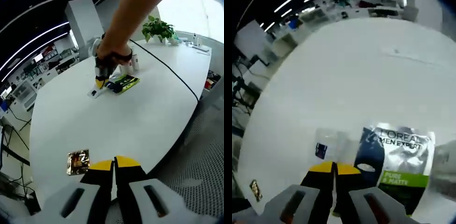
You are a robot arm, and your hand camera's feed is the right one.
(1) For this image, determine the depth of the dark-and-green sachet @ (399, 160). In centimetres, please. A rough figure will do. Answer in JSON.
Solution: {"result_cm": 11}
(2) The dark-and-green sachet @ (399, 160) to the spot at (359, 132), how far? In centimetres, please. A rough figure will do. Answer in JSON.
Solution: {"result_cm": 7}
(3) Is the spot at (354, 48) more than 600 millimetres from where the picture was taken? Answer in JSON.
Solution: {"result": false}
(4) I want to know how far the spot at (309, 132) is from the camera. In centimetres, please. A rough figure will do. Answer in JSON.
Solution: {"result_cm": 16}
